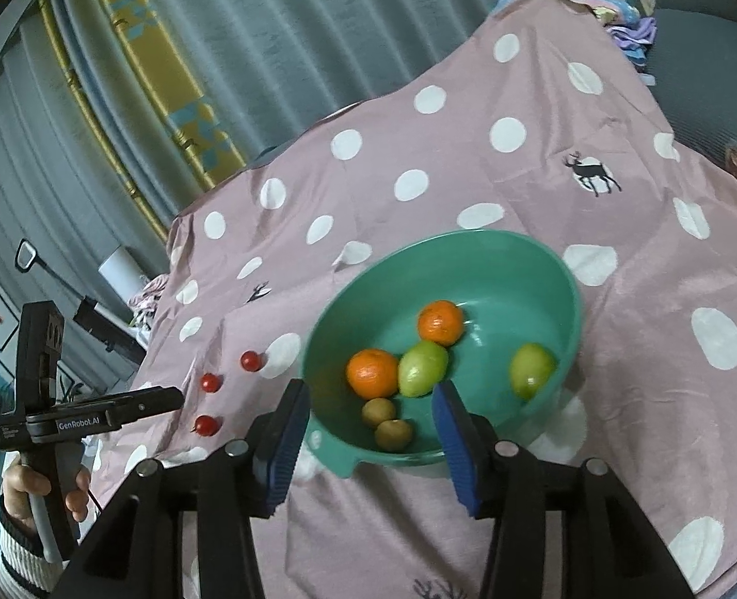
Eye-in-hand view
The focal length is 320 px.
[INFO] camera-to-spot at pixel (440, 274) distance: 291 millimeters
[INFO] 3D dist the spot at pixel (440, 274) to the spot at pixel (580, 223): 207 millimeters
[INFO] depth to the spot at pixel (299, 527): 180 millimeters
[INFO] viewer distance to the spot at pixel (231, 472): 65 millimeters
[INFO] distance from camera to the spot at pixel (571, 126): 369 millimeters
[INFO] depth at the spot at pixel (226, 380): 410 millimeters
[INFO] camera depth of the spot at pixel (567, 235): 313 millimeters
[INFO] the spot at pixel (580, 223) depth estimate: 317 millimeters
